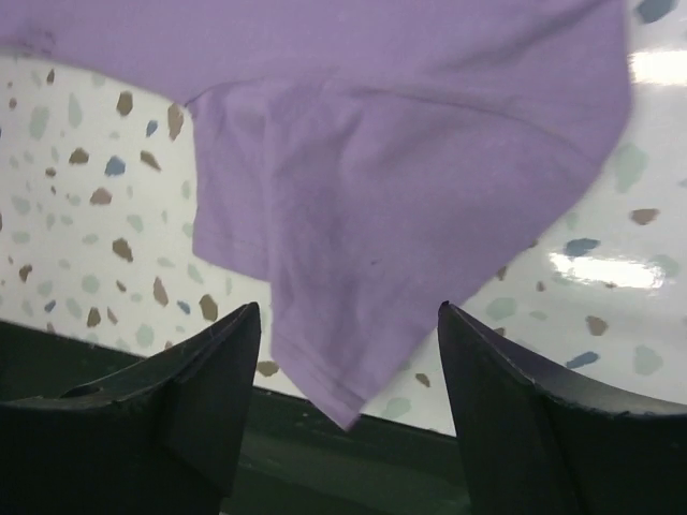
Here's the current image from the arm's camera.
**Along the viewing direction, how far away is the spot at pixel <633, 85>? No need to be exact. Reply in plain English.**
I'd say 176 mm.

**How far off is the spot at pixel <373, 433> from the spot at pixel <191, 114>? No need to be exact. Reply in plain English.**
Approximately 222 mm.

**distance the spot at pixel <438, 269> and the spot at pixel <420, 486>
No need to be exact. Reply in plain English.**
Around 136 mm.

**How far does the spot at pixel <420, 486> lie from the point of view of this shot? No need to be exact. Reply in plain English.**
The spot at pixel <420, 486> sits about 255 mm away.

**Tell me the distance from the viewpoint to the spot at pixel <438, 269>. No need to be exact. Reply in plain English.**
223 mm.

**Range to the spot at pixel <191, 114>? No need to be exact. Reply in plain English.**
Roughly 249 mm.

